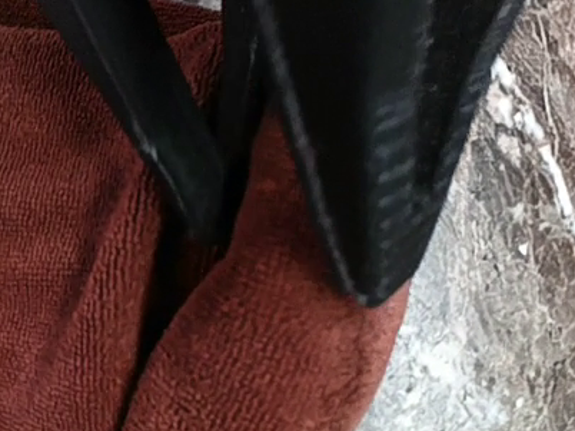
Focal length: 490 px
Operator: For this image, determine the depth of the point at [12, 345].
1: 0.048 metres
2: 0.094 metres
Robot: 2
Operator: For this image, determine the depth of the point at [495, 191].
1: 0.138 metres
2: 0.220 metres
Robot: 1
Operator: For this image, determine the depth of the point at [222, 423].
1: 0.075 metres
2: 0.040 metres
Robot: 1
